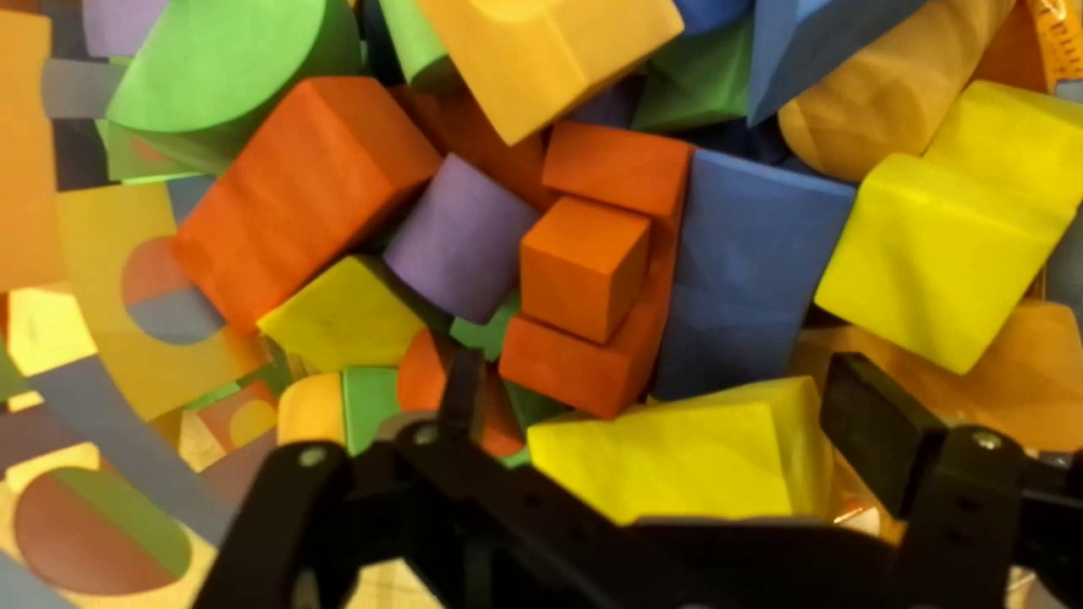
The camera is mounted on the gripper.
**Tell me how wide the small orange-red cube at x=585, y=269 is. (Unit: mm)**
33 millimeters

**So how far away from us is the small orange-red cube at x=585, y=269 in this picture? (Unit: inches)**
5.9 inches

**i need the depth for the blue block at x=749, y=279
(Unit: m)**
0.159 meters

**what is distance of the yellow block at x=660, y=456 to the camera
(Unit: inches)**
6.3 inches

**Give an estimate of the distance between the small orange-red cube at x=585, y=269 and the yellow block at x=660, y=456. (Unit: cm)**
5.2 centimeters

